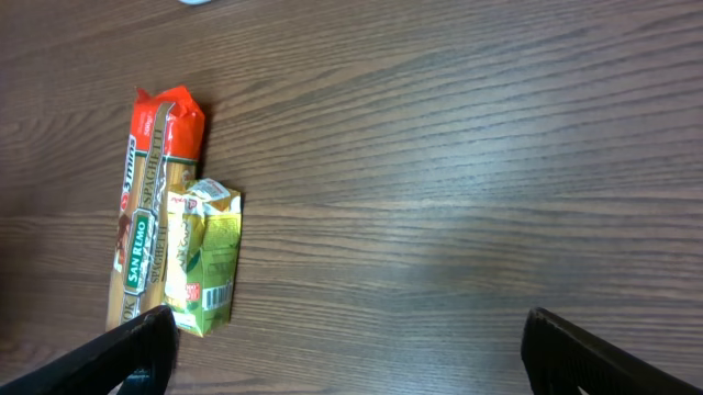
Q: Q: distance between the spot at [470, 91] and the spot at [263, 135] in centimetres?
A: 18.8
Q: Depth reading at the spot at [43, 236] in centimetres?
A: 43.8
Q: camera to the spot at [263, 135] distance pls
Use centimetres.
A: 33.8
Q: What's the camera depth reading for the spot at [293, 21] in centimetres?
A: 32.9
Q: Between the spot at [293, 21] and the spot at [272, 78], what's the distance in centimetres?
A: 5.5
